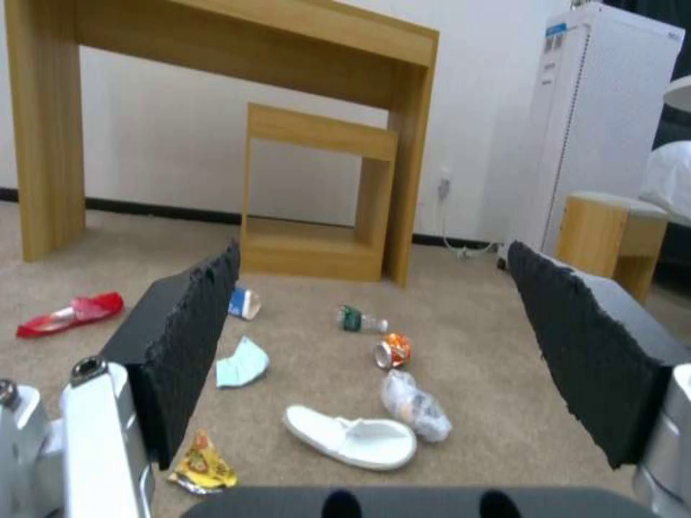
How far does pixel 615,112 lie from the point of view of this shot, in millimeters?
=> 1667 mm
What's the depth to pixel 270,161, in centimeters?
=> 187.5 cm
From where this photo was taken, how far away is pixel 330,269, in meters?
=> 1.431 m
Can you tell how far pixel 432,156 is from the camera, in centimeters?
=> 212.2 cm
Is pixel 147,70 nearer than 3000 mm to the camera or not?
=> yes
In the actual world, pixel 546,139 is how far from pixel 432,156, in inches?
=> 24.3 in
